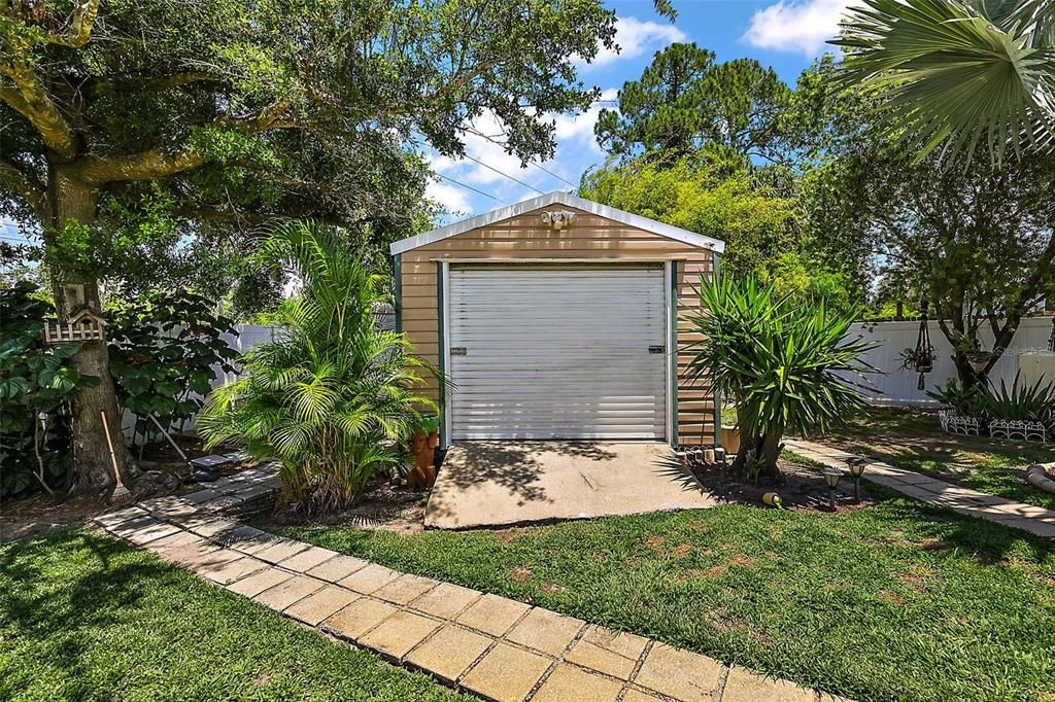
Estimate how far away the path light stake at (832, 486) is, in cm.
404.7
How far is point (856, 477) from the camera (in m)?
4.121
